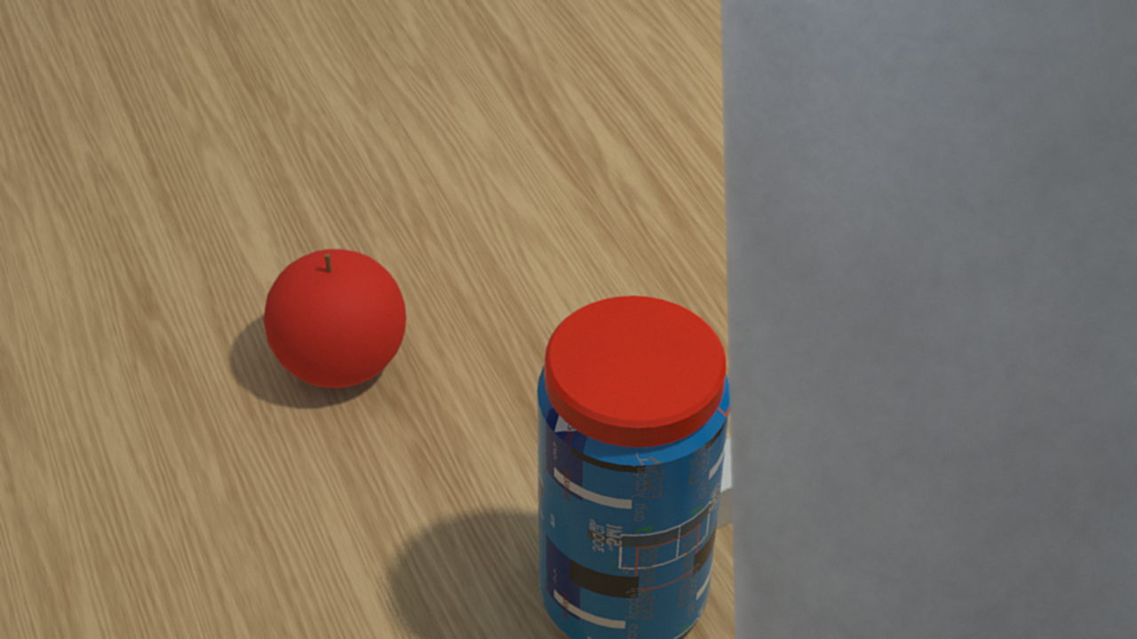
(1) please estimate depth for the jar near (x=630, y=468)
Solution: It's 63.7 centimetres away.
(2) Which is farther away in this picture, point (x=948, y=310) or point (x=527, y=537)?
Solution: Point (x=527, y=537) lies farther out.
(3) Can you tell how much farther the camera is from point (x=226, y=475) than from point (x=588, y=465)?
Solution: It's 15.9 centimetres deeper.
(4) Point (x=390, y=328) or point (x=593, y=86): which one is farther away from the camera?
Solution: Point (x=593, y=86), I'd say.
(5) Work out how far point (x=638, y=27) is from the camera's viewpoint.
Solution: 105.5 centimetres or so.
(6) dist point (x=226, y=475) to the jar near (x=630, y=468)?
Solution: Around 24.8 centimetres, point to point.
